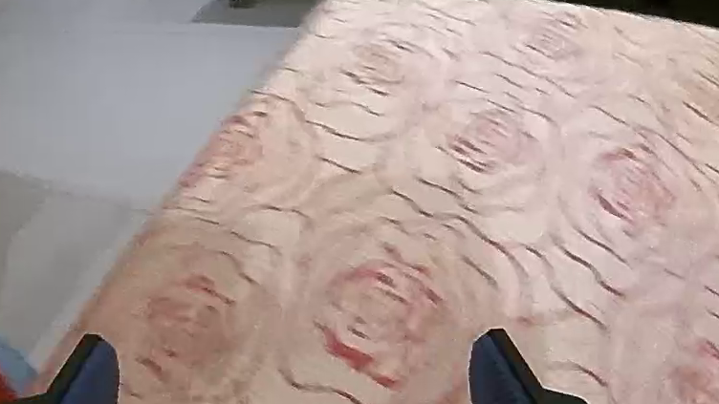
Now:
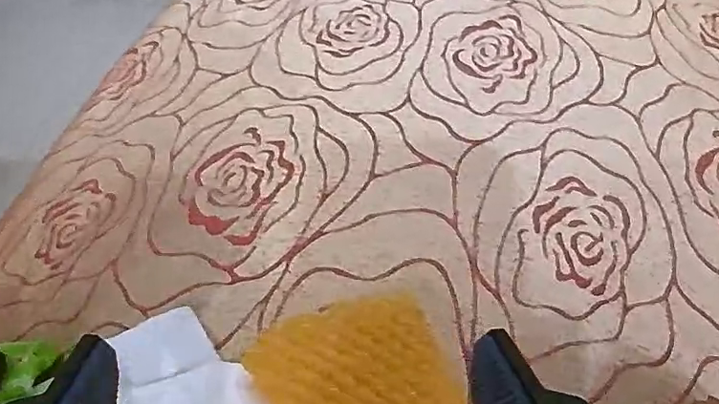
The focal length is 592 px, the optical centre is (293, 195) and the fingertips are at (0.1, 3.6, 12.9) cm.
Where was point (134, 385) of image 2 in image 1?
out of view
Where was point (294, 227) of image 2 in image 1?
[446, 374]
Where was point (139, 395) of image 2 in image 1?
out of view
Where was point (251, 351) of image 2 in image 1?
out of view
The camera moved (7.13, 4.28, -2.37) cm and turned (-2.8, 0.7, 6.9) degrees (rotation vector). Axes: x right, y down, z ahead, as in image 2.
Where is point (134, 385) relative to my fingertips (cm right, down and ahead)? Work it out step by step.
Same point in image 1: out of view, so can't triangulate
Depth ≈ 22.6 cm
Right of the camera ≈ -6.5 cm
Down from the camera ≈ 7.7 cm
Offset = (right, down, depth) - fingertips = (-6.5, 7.7, 22.6) - (0.1, 3.6, 12.9) = (-6.6, 4.1, 9.7) cm
Is that point where the fingertips would close? no
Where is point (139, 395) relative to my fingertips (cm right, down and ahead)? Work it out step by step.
Same point in image 1: out of view, so can't triangulate
Depth ≈ 22.0 cm
Right of the camera ≈ -6.1 cm
Down from the camera ≈ 8.0 cm
Offset = (right, down, depth) - fingertips = (-6.1, 8.0, 22.0) - (0.1, 3.6, 12.9) = (-6.2, 4.4, 9.1) cm
Is that point where the fingertips would close? no
